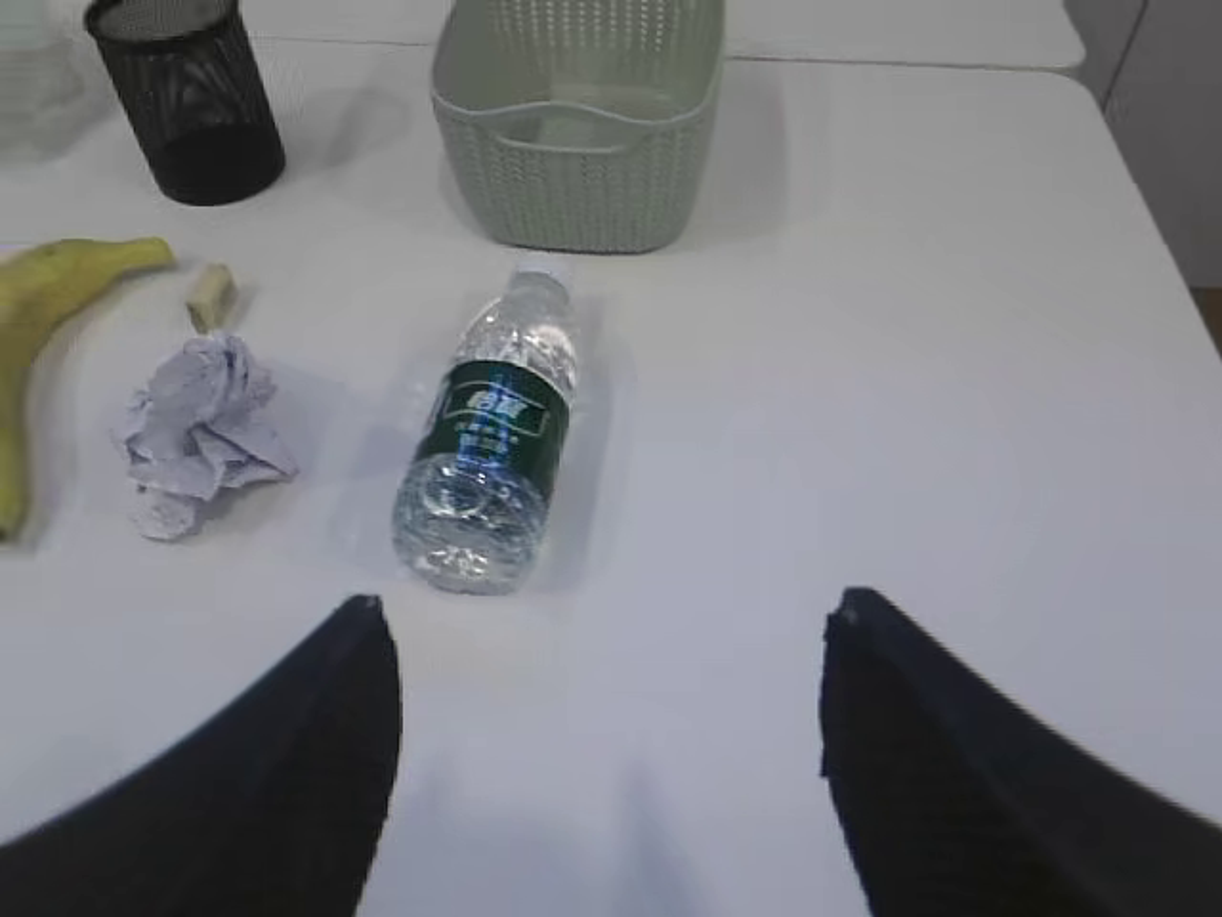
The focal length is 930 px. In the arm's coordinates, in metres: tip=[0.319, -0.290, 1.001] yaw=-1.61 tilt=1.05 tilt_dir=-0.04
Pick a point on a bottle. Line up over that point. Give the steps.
Bottle: at (493, 438)
Spot straight below the gripper: (591, 915)
Error right in the image ≈ -0.040 m
Error up in the image ≈ 0.166 m
Image right, in the arm's axes = (cos(yaw), sin(yaw)) = (cos(-1.61), sin(-1.61)) = (-0.039, -0.999)
Image up, in the arm's axes = (-sin(yaw), cos(yaw)) = (0.999, -0.039)
Move = error right * image right + error up * image up = -0.040 * (-0.039, -0.999) + 0.166 * (0.999, -0.039) = (0.167, 0.033) m
Goal = tip + move = (0.319, -0.290) + (0.167, 0.033) = (0.486, -0.257) m
Length of the move = sqrt(0.167^2 + 0.033^2) = 0.170 m
Lined up to begin with (within 0.02 m)? 0.170 >= 0.02, so no
